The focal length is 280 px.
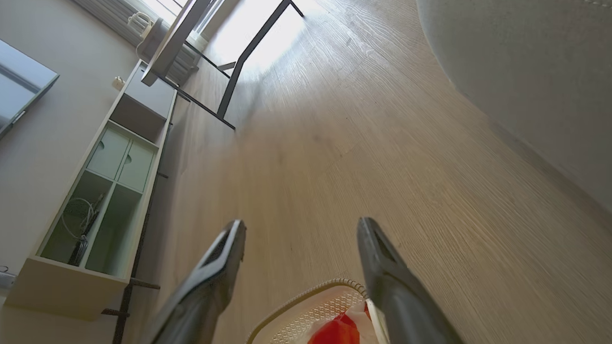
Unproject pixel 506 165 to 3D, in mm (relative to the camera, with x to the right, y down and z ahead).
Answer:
(343, -11, 481)

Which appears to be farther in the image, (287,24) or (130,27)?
(130,27)

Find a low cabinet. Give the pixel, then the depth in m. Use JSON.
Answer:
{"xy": [106, 204], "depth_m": 1.311}

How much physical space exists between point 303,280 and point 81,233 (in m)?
1.282

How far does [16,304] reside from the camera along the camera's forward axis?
1.084 meters

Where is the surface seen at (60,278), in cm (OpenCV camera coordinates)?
(-96.3, 41.7, 102.5)

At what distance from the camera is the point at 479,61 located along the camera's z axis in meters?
0.314

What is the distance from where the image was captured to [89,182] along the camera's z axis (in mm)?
1356

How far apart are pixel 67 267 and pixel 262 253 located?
79.6 cm

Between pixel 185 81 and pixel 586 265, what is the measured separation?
3417 millimetres

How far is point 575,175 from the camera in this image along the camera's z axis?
292 mm

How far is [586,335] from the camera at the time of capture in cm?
32.5

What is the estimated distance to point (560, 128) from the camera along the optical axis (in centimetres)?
26.0

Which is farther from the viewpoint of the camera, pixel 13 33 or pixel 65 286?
pixel 13 33

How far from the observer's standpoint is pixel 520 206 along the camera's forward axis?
0.439 meters

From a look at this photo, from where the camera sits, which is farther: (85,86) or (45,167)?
(85,86)

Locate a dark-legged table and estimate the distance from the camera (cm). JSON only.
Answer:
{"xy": [263, 30], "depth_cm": 145.6}

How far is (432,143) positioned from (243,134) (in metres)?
0.945

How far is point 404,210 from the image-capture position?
577 mm
